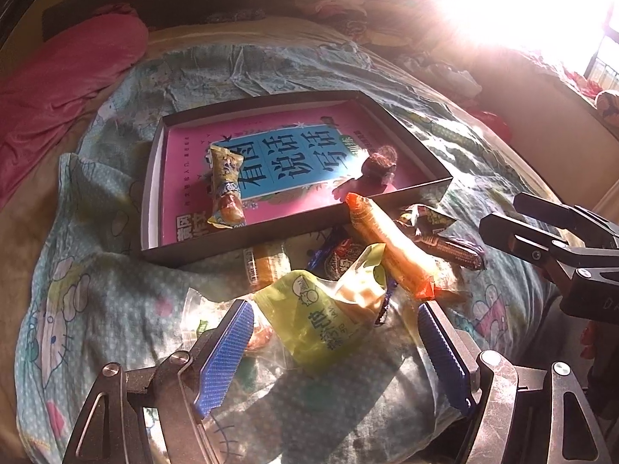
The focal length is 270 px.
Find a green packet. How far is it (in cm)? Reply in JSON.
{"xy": [321, 320], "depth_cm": 15.7}
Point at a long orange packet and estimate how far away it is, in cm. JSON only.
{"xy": [413, 270], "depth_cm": 16.9}
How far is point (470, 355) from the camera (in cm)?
7.5
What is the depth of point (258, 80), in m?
0.457
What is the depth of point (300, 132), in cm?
32.6
